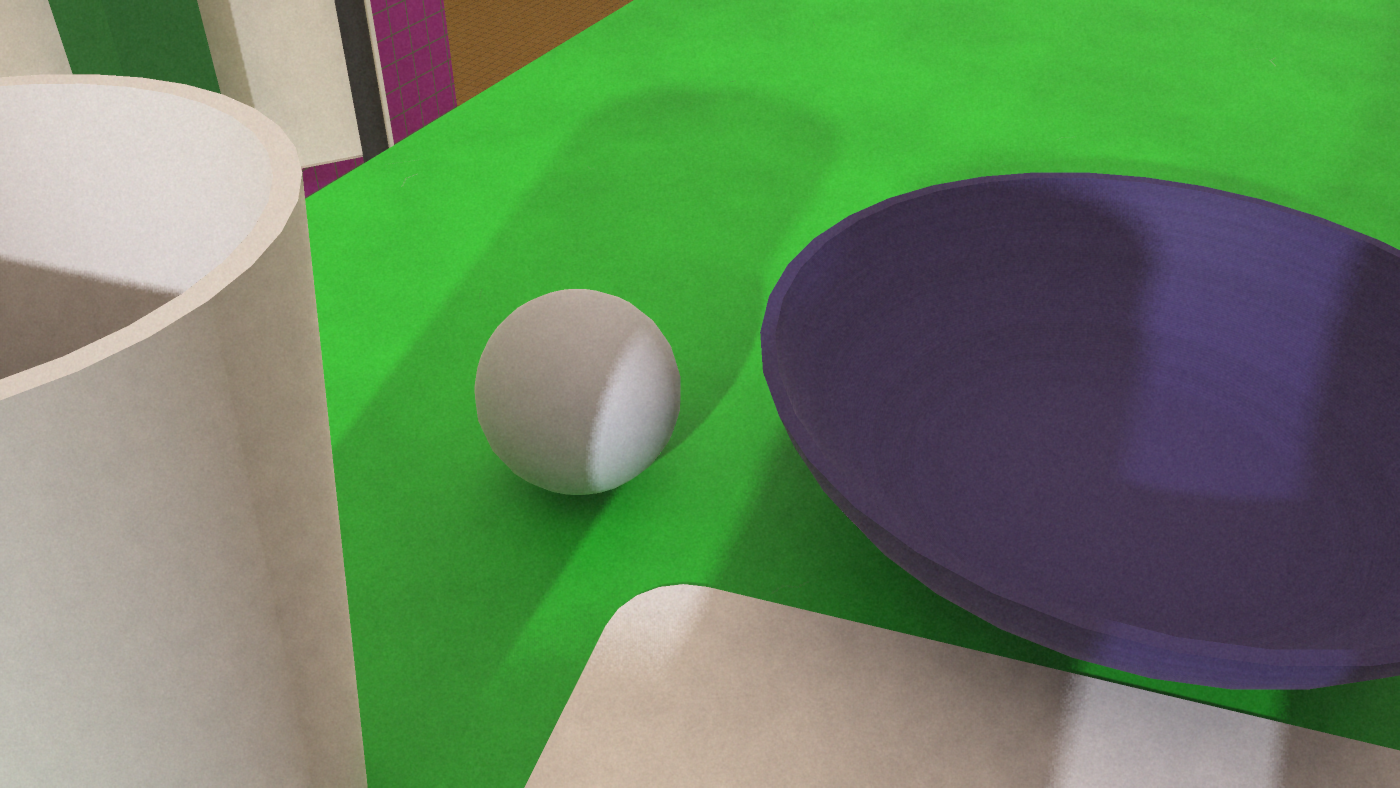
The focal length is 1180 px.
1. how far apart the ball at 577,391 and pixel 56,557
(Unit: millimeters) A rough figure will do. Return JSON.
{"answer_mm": 124}
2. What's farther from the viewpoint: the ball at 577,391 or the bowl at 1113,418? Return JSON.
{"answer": "bowl"}
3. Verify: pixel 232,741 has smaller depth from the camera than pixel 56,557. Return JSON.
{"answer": false}
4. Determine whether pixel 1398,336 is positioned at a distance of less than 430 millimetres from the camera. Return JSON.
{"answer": true}
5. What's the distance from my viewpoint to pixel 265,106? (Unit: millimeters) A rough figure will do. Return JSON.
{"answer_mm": 1167}
